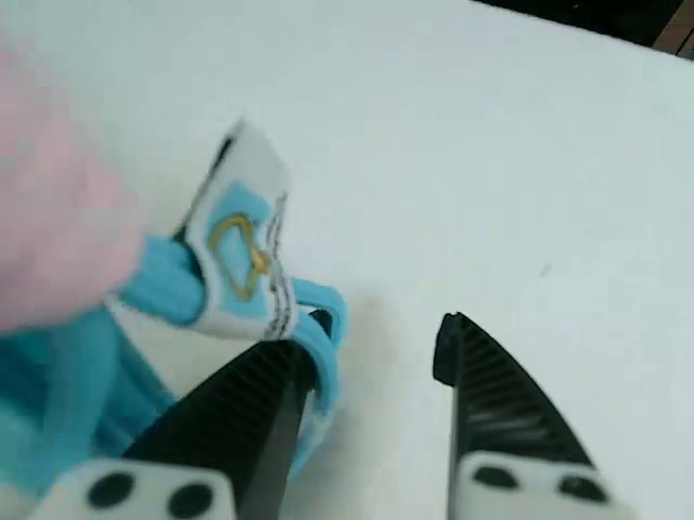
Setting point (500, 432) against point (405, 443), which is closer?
point (500, 432)

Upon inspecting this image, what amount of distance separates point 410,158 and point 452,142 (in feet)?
0.055

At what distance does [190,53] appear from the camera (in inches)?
7.64

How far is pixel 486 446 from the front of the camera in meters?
0.082

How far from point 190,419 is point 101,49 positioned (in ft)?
0.559

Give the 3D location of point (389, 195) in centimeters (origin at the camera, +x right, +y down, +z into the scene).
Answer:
(1.1, -2.1, 16.1)

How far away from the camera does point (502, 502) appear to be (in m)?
0.072

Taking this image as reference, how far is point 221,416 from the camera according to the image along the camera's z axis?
9.3 centimetres

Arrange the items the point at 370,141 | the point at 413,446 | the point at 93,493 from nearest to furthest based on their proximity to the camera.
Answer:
the point at 93,493 → the point at 413,446 → the point at 370,141

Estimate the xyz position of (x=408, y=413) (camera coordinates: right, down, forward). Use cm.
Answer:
(1.3, 3.9, 12.6)

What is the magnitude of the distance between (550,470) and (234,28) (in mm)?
194

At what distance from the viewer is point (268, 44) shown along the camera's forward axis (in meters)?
0.195

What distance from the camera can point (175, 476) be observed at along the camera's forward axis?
0.250 feet

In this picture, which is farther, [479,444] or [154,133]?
[154,133]

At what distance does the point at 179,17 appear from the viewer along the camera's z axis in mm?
203

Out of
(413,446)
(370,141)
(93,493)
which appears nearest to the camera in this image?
(93,493)

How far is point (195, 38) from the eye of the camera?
19.8 centimetres

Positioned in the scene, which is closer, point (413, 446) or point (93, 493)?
point (93, 493)

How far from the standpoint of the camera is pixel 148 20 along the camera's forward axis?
0.204 meters

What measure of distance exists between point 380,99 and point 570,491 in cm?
14.5

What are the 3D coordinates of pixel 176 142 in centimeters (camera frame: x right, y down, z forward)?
(-6.3, -4.1, 17.2)

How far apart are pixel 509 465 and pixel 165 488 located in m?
0.053

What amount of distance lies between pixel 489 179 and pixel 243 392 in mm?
107
